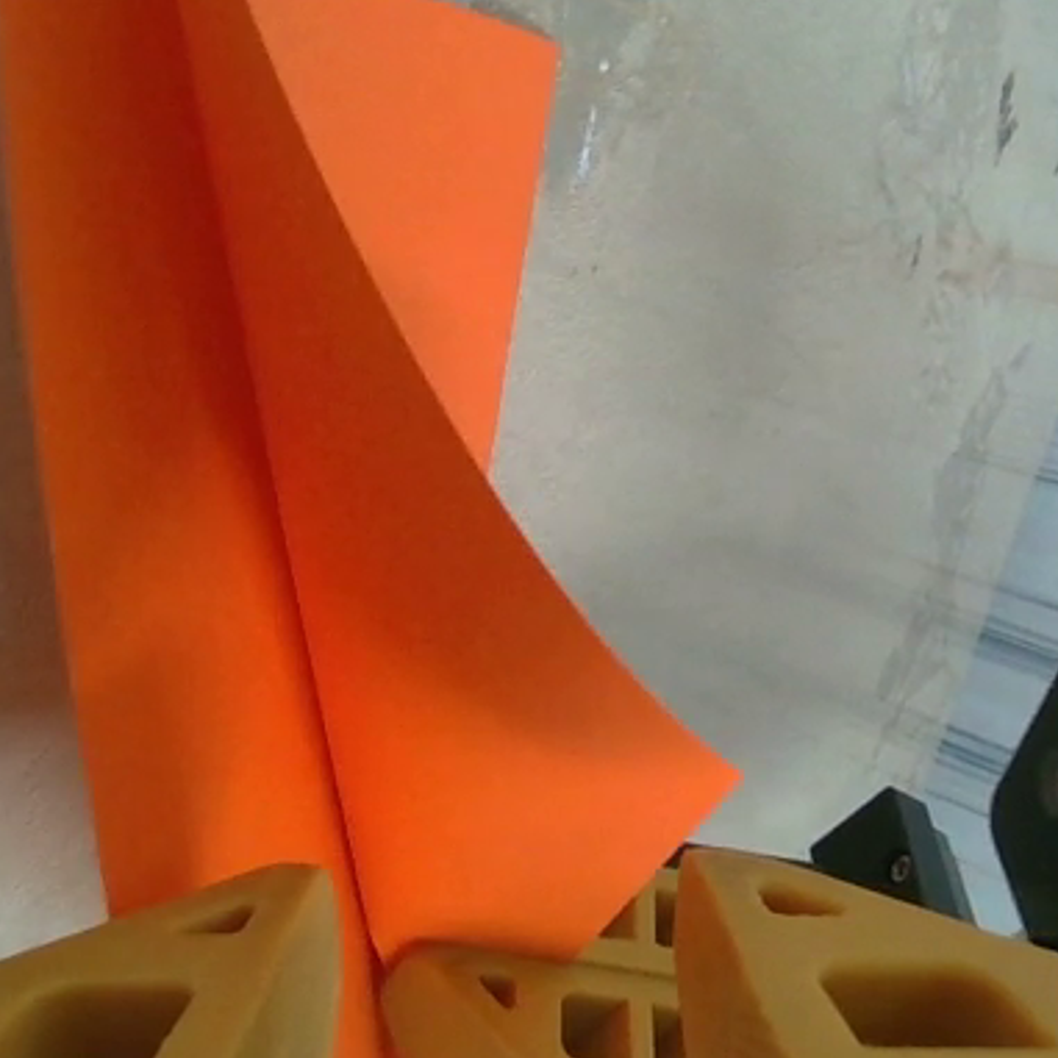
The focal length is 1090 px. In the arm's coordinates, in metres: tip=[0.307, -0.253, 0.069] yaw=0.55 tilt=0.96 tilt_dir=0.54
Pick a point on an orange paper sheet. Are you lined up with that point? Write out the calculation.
Orange paper sheet: at (273, 151)
Where the gripper would land if lowered vertically: (182, 727)
Error right in the picture ≈ 0.006 m
Error up in the picture ≈ 0.059 m
Picture right, in the arm's axes = (cos(yaw), sin(yaw)) = (cos(0.55), sin(0.55)) = (0.853, 0.523)
Picture up, in the arm's axes = (-sin(yaw), cos(yaw)) = (-0.523, 0.853)
Move = error right × picture right + error up × picture up = 0.006 × (0.853, 0.523) + 0.059 × (-0.523, 0.853) = (-0.026, 0.053) m
Target = tip + move = (0.307, -0.253) + (-0.026, 0.053) = (0.281, -0.200) m
Length of the move = √((-0.026)² + 0.053²) = 0.059 m
Lined up (within 0.02 m)? 0.059 ≥ 0.02, so no
